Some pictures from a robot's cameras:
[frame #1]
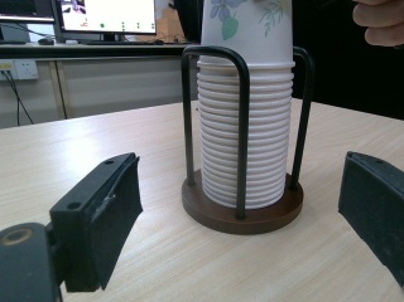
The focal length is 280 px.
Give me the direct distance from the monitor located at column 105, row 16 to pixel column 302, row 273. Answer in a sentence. The monitor located at column 105, row 16 and pixel column 302, row 273 are 185.3 centimetres apart.
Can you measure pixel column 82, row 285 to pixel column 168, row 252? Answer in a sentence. Taking depth into account, pixel column 82, row 285 and pixel column 168, row 252 are 12.9 centimetres apart.
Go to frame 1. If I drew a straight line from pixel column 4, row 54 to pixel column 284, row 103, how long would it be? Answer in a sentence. A straight line from pixel column 4, row 54 to pixel column 284, row 103 would be 139.2 centimetres long.
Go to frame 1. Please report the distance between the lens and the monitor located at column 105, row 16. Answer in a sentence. The estimated depth of the monitor located at column 105, row 16 from the camera is 166.4 centimetres.
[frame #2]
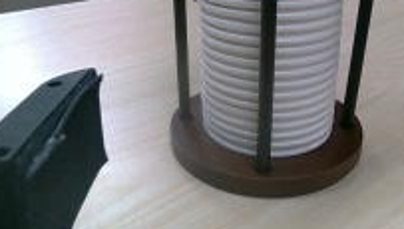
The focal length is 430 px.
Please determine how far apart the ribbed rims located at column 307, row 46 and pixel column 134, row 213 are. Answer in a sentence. The segment joining the ribbed rims located at column 307, row 46 and pixel column 134, row 213 has a length of 10.8 centimetres.
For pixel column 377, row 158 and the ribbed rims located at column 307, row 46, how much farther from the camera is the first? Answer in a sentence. Compared with the ribbed rims located at column 307, row 46, pixel column 377, row 158 is farther from the lens by 4.5 centimetres.
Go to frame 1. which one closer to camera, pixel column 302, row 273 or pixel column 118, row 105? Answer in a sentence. Checking pixel column 302, row 273 against pixel column 118, row 105, the one with less depth is pixel column 302, row 273.
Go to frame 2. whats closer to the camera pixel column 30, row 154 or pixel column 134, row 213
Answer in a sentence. Of pixel column 30, row 154 and pixel column 134, row 213, the lower depth value goes to pixel column 30, row 154.
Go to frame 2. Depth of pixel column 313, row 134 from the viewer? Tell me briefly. Pixel column 313, row 134 sits 21.6 centimetres from the camera.
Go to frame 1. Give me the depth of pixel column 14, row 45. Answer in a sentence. The distance between the lens and pixel column 14, row 45 is 121.6 centimetres.
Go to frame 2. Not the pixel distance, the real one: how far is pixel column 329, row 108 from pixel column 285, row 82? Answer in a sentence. Pixel column 285, row 82 lies at a distance from pixel column 329, row 108 of about 3.7 centimetres.
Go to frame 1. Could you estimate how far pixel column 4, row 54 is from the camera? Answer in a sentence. The distance from the camera to pixel column 4, row 54 comes out to 118.9 centimetres.
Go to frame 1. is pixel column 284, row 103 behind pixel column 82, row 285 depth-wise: yes
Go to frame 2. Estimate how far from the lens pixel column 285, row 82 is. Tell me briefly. The scene depth at pixel column 285, row 82 is 19.5 centimetres.
